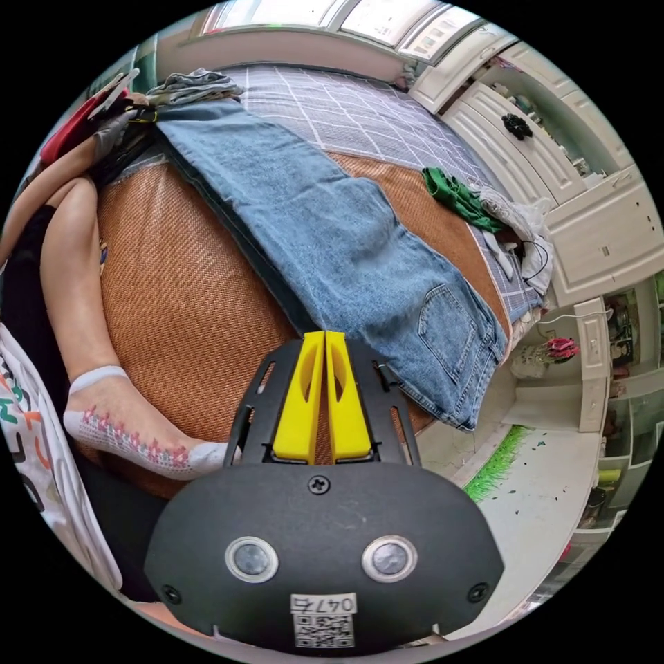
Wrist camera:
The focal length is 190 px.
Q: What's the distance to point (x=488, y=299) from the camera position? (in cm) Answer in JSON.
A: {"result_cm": 48.1}
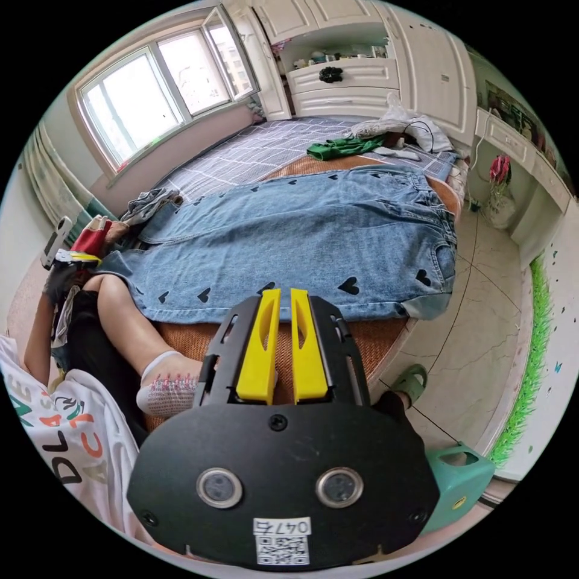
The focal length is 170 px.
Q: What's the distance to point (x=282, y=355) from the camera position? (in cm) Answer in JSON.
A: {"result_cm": 25.2}
